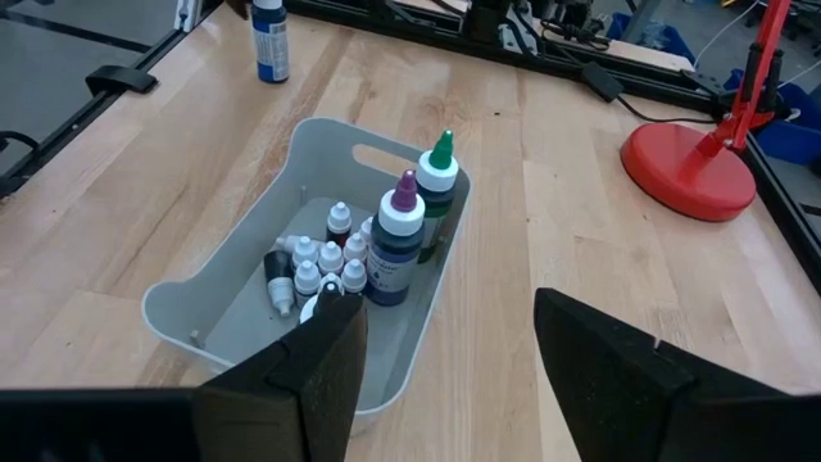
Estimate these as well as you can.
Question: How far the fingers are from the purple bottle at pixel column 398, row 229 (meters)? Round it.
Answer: 0.15 m

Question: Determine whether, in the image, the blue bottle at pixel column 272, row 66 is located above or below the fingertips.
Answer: above

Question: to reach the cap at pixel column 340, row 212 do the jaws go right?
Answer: no

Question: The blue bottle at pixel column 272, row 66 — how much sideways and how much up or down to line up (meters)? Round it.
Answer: left: 0.16 m, up: 0.07 m

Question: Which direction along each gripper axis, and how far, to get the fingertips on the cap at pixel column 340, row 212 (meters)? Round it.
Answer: left: 0.06 m, down: 0.04 m, forward: 0.20 m

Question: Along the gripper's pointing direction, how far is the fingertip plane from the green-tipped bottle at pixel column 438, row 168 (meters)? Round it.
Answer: 0.17 m

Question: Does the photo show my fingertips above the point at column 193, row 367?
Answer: yes

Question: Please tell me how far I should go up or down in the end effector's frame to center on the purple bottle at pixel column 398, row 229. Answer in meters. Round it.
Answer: down: 0.03 m

